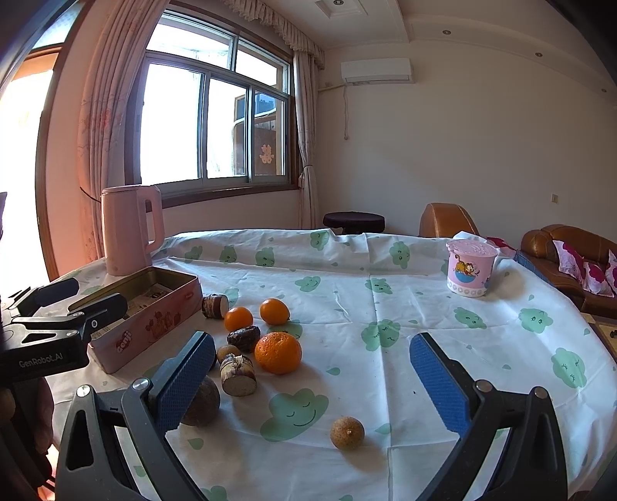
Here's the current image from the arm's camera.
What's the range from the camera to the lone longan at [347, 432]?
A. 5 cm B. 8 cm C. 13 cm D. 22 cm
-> C
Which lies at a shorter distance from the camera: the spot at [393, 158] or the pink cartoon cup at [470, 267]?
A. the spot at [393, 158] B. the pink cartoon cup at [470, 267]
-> B
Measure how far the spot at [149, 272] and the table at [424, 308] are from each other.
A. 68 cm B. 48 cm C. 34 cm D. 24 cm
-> B
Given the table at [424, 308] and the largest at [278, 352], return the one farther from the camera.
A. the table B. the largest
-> A
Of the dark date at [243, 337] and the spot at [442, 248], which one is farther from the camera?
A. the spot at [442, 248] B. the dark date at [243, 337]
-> A
